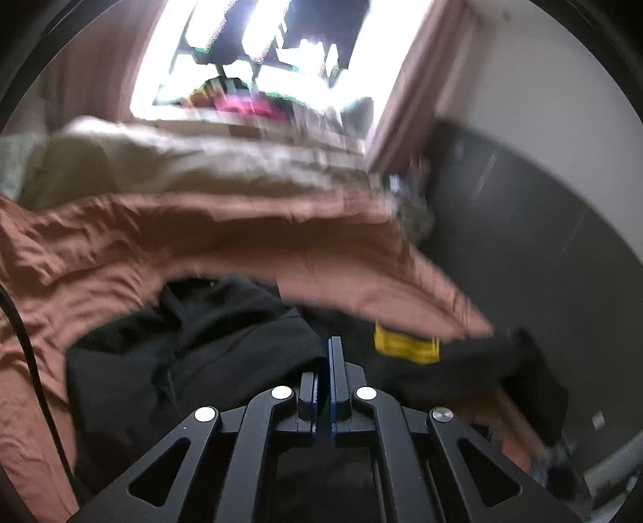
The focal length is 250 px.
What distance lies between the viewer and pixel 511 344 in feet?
1.591

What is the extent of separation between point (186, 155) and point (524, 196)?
5.740 ft

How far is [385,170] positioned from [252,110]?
926mm

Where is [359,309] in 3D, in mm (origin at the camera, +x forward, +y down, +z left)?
(561, 70, -85)

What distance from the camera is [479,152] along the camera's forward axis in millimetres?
1277

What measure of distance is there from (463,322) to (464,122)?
1.553 meters

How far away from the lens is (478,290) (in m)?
1.386

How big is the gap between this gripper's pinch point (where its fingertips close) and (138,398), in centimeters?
29.0

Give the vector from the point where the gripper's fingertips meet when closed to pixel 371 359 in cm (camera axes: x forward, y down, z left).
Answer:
(31.7, 11.8, -9.3)

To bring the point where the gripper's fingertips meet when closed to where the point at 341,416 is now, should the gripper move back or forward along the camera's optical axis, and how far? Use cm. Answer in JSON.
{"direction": "back", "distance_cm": 6.0}

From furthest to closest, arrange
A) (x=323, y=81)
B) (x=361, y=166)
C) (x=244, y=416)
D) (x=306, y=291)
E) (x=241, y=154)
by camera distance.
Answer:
1. (x=323, y=81)
2. (x=361, y=166)
3. (x=241, y=154)
4. (x=306, y=291)
5. (x=244, y=416)

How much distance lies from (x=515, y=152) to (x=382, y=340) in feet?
5.127

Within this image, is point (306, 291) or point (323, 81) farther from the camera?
point (323, 81)

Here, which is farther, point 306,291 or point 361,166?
point 361,166

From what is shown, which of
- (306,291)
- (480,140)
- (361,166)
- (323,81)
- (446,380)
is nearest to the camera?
(446,380)

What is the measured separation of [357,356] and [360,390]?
37.7 centimetres

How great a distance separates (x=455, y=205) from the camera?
148.0 cm

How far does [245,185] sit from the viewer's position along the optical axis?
0.713 meters

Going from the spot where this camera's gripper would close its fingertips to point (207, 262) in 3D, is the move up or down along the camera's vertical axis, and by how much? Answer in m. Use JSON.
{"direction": "up", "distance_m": 0.070}

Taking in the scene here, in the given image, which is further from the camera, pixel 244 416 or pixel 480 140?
pixel 480 140

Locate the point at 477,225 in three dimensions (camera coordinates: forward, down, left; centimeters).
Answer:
(136.6, -35.0, -101.5)

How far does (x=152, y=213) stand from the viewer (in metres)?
0.456

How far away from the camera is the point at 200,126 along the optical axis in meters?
0.971

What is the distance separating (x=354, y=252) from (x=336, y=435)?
66.5 cm

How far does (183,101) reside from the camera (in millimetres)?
1057

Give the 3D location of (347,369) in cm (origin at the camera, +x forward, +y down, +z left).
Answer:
(9.4, 3.7, -1.0)

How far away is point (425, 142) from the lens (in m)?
1.548
